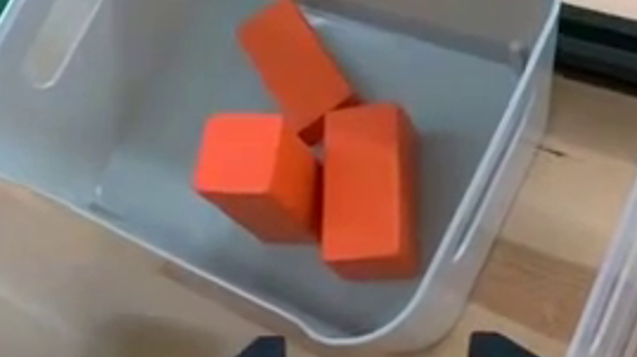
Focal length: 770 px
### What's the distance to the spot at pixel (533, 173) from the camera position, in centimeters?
30.1 cm

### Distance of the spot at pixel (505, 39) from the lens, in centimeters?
29.7 cm

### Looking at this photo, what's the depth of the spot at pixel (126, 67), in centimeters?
35.4 cm

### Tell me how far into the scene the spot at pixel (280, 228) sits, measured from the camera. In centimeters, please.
29.7 cm

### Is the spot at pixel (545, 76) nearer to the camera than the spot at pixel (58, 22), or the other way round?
the spot at pixel (545, 76)

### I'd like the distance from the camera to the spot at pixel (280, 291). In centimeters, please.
31.6 cm

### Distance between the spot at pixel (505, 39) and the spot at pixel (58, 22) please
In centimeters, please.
18.5 cm

